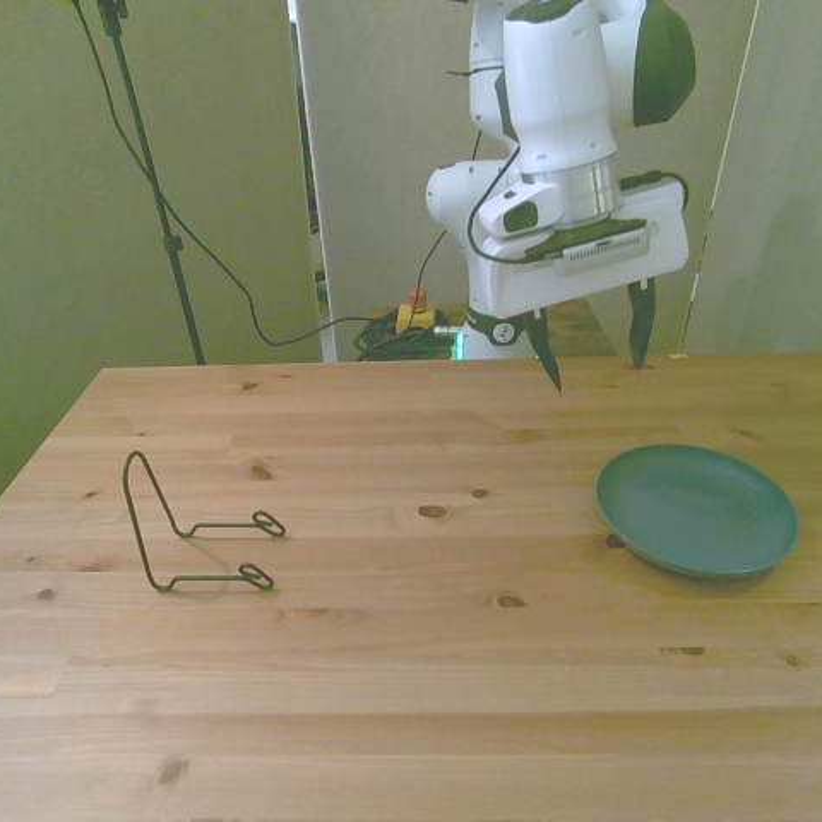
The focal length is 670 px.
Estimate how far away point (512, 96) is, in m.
0.58
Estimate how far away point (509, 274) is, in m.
0.64
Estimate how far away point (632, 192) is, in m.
0.62
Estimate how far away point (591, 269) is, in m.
0.64
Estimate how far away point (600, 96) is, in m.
0.56
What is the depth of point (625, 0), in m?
0.65
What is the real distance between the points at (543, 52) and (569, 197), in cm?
11.8
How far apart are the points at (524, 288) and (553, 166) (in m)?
0.12
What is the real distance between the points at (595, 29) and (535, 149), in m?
0.10
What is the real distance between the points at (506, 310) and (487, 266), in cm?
5.0
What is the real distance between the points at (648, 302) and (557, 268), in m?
0.11
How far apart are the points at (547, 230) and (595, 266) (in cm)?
6.4
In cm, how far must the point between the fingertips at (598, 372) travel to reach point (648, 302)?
8.8
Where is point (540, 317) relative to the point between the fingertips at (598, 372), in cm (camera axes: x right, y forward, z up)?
-7.1, -4.4, 5.2
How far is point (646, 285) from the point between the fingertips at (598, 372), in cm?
10.3
